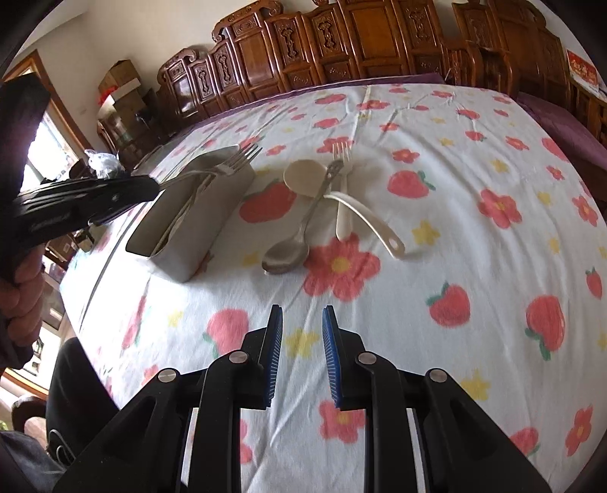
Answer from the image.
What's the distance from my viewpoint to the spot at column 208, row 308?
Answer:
Approx. 21.7 cm.
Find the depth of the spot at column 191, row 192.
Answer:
Approx. 35.7 cm.
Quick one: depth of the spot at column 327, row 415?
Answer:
Approx. 13.0 cm.
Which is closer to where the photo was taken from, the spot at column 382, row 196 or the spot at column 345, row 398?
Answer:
The spot at column 345, row 398.
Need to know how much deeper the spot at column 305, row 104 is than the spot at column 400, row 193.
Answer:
Approx. 27.1 cm.
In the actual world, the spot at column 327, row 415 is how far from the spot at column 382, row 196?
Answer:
Approx. 20.7 cm.
